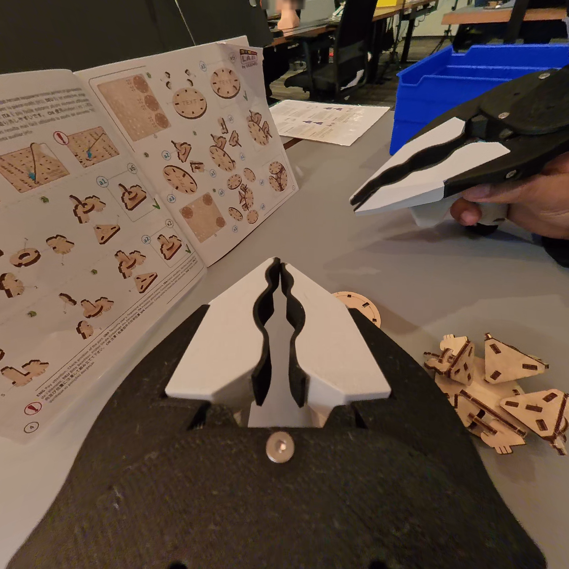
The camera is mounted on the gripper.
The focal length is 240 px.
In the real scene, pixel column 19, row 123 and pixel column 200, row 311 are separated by 6.4 inches, point to point.
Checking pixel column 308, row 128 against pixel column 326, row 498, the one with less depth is pixel column 326, row 498.
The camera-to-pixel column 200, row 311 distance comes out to 3.7 inches.
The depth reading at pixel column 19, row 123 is 5.4 inches.
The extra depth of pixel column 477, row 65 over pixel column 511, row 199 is 8.4 inches.
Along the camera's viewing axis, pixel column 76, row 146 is 6.3 inches out.
